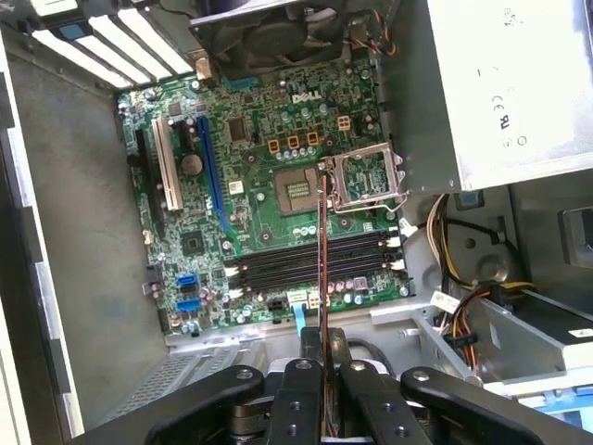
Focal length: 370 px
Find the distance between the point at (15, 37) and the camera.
23.9 centimeters from the camera.
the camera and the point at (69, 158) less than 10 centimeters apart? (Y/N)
N
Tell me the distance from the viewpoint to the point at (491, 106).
About 19.3 centimeters from the camera.
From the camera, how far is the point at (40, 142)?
Its depth is about 25.3 centimeters.
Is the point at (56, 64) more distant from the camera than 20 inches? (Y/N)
N
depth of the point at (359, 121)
33.7 centimeters.
